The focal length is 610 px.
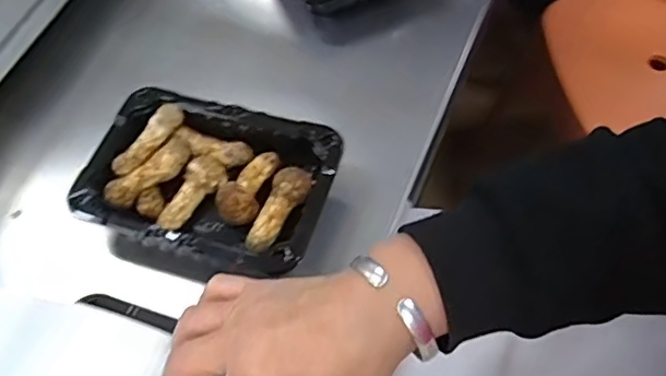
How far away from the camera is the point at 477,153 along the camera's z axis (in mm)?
1202

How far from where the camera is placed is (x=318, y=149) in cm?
46.9

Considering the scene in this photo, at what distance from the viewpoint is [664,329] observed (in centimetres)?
36.3

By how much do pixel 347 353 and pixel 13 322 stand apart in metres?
0.291

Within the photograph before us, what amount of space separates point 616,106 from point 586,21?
11.9 centimetres

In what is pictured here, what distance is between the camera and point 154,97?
19.55 inches

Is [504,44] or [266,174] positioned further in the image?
[504,44]

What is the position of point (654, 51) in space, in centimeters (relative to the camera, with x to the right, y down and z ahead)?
(40.8, -17.2, 77.1)

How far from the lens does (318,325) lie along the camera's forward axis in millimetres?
297

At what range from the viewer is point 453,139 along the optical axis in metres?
1.204

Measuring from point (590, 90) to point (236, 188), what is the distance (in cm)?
53.2

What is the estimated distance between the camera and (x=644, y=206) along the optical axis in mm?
302

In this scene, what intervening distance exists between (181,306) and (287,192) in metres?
0.113

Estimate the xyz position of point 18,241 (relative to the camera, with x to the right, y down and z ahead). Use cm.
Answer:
(-25.3, 4.3, 48.9)

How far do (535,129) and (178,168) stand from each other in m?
0.900

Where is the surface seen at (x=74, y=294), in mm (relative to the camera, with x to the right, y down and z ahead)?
(-194, 80, 457)

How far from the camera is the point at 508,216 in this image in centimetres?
31.8

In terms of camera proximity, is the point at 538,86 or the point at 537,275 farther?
the point at 538,86

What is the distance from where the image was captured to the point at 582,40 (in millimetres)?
786

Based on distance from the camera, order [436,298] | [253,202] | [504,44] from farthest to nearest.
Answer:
[504,44], [253,202], [436,298]

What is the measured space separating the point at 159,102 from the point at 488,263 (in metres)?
0.303

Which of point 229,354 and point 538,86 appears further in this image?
point 538,86

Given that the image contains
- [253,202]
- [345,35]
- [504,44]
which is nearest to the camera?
[253,202]
